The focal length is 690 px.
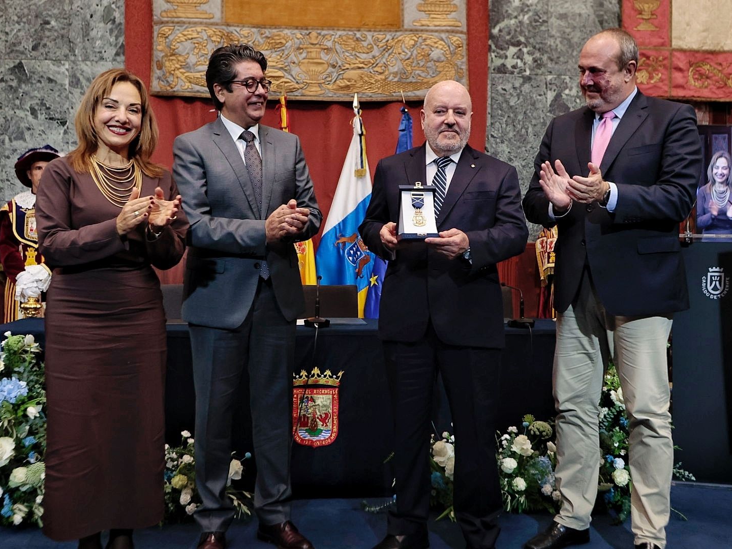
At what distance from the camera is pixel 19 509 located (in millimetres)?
2976

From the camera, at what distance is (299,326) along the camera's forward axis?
3.52 metres

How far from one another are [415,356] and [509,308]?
2141mm

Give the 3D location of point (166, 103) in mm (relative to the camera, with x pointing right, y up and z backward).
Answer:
(-1734, 1487, -6006)

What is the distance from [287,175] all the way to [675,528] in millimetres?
2278

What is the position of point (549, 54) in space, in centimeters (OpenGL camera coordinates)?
(172, 206, -642)

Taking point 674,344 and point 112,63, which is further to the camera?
point 112,63

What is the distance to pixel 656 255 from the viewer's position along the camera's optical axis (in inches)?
102

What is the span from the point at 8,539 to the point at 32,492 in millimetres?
222

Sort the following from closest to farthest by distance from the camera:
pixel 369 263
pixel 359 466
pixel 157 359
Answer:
pixel 157 359 → pixel 359 466 → pixel 369 263

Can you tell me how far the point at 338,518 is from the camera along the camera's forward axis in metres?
3.15

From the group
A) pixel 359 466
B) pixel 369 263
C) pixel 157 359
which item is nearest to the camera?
pixel 157 359

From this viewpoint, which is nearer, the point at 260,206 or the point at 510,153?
the point at 260,206

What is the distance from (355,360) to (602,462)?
1.28 m

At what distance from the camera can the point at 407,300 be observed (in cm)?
260

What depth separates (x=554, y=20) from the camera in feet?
21.1

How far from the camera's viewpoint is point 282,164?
282cm

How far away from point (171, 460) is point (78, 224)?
1326 mm

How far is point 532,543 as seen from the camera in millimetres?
2732

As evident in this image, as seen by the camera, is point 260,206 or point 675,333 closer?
point 260,206

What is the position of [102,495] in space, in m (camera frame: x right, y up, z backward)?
(-0.92, -0.77, -2.42)

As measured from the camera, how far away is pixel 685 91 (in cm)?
636

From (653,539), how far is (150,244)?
7.07 ft
